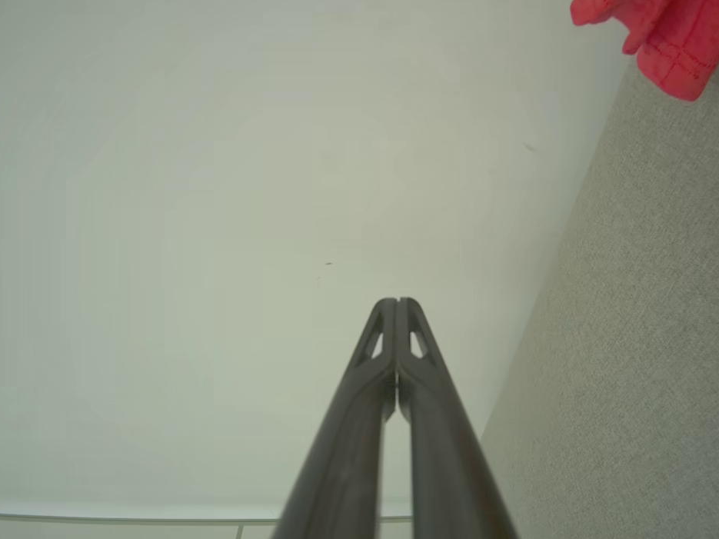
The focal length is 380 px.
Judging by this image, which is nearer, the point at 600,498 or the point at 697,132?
the point at 697,132

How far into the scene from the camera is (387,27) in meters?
0.358

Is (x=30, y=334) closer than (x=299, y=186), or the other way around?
(x=299, y=186)

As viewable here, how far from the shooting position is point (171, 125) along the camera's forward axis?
43.9 cm

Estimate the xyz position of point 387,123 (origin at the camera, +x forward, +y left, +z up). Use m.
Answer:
(0.414, -0.031, 0.160)

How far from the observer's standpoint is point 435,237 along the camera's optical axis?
1.633ft

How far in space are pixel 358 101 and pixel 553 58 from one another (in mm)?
202

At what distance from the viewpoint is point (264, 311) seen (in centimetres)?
61.1

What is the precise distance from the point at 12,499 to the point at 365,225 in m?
1.165

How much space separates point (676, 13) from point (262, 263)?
505mm

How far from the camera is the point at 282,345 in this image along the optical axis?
2.173 ft

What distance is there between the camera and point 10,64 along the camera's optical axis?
411mm

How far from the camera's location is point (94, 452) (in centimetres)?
87.2

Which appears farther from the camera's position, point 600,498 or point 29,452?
point 29,452

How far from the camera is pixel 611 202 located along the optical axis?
0.260 m

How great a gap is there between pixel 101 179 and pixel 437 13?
0.425 meters

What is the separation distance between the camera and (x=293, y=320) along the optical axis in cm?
62.5

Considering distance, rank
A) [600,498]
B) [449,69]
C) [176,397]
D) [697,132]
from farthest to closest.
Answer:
1. [176,397]
2. [449,69]
3. [600,498]
4. [697,132]

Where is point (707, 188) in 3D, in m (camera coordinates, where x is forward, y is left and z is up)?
(0.171, -0.178, 0.042)

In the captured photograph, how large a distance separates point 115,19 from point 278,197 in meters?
0.226

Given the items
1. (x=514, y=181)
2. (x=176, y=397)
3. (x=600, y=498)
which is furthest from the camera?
(x=176, y=397)

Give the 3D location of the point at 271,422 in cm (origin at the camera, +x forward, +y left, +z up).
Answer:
(78.5, 17.3, -30.6)

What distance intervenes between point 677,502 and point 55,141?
639 mm
